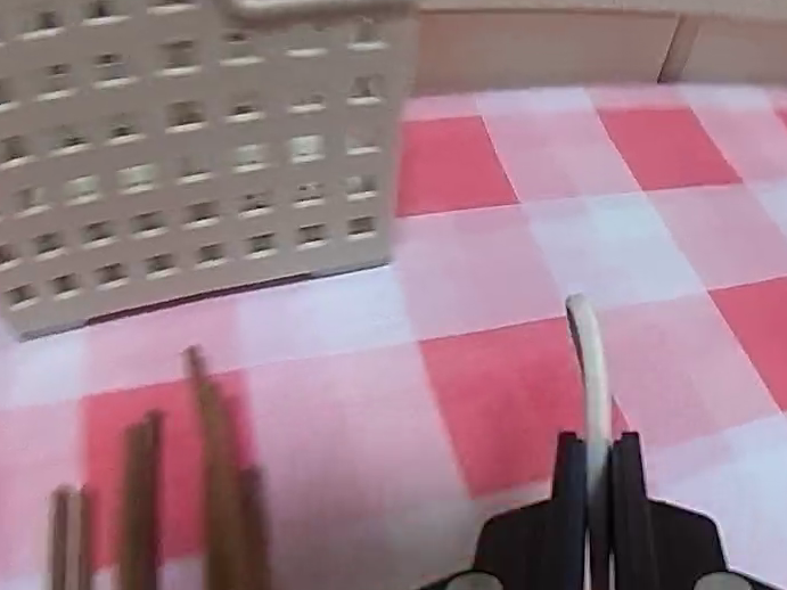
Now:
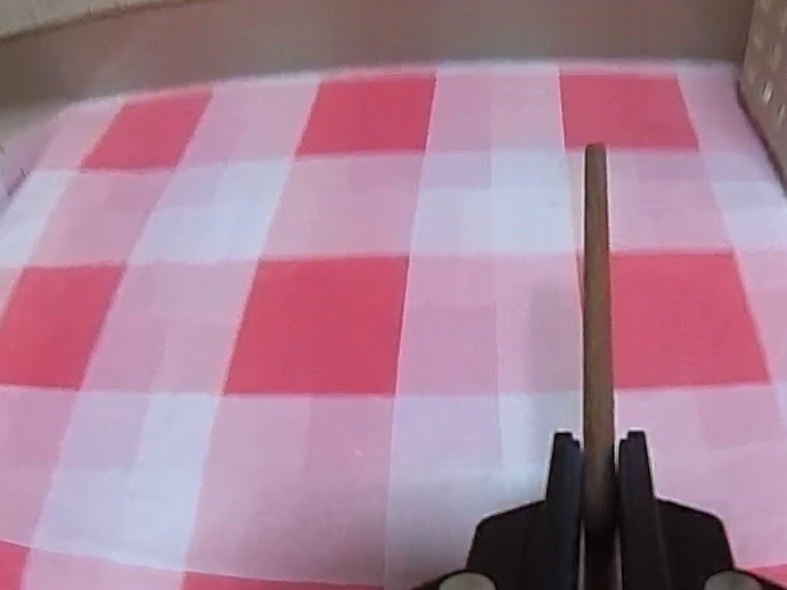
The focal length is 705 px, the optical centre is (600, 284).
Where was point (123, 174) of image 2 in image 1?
out of view
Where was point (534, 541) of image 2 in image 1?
on the gripper
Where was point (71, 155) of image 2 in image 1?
out of view
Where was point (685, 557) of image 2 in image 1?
on the gripper
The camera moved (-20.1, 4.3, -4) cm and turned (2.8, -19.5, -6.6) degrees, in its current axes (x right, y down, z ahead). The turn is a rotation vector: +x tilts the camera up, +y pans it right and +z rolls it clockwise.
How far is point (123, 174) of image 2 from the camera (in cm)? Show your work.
Same point in image 1: out of view, so can't triangulate
Depth ≈ 25.5 cm
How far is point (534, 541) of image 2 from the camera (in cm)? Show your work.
Same point in image 1: it moves with the camera, so can't triangulate
Depth ≈ 8.8 cm
